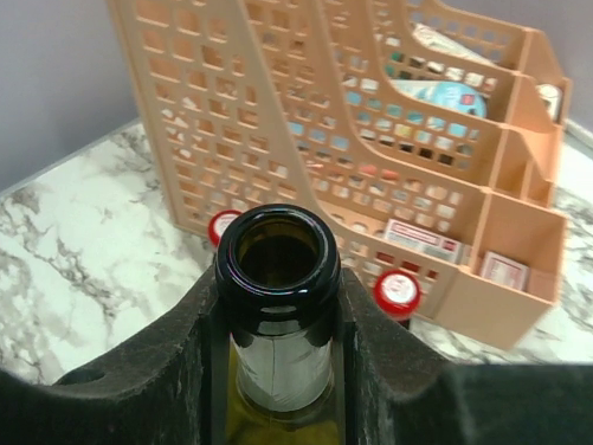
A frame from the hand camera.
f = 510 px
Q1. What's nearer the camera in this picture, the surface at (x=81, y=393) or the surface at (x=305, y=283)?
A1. the surface at (x=81, y=393)

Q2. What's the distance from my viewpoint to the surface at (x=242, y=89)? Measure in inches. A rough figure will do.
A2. 12 inches

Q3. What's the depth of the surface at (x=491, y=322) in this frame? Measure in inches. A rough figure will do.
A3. 16 inches

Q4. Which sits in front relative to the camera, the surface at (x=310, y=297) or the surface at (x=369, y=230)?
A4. the surface at (x=310, y=297)

